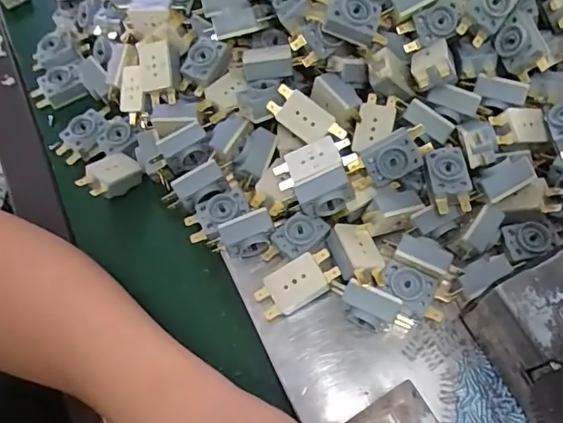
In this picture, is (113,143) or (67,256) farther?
(113,143)

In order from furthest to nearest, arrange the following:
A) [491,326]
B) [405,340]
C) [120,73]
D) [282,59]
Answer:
1. [120,73]
2. [282,59]
3. [405,340]
4. [491,326]

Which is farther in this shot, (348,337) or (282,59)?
(282,59)

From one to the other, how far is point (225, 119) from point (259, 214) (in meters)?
0.088

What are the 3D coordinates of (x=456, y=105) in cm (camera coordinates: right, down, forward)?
(13.0, -7.8, 34.9)

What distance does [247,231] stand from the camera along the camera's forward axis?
339 mm

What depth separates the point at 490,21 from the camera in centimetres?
33.9

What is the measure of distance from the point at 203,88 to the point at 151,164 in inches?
2.86

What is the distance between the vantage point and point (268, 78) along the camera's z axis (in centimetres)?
37.6

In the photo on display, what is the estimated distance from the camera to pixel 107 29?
1.502 feet

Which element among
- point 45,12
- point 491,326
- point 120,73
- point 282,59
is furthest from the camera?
point 45,12

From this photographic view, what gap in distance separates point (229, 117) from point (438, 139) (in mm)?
159

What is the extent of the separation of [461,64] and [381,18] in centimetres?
6.8

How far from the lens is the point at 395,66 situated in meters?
0.349

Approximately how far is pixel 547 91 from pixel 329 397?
0.265 meters

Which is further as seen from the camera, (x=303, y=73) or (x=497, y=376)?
(x=303, y=73)

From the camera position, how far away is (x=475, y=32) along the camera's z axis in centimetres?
34.6

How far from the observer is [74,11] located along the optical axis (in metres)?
0.489

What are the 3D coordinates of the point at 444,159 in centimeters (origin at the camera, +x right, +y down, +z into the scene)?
(11.3, -3.6, 32.7)

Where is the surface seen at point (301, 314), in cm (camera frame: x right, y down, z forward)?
(1.5, 7.2, 33.8)

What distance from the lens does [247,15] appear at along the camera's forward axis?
37.8 cm

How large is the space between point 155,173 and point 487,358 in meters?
0.282

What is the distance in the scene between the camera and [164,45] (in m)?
0.387
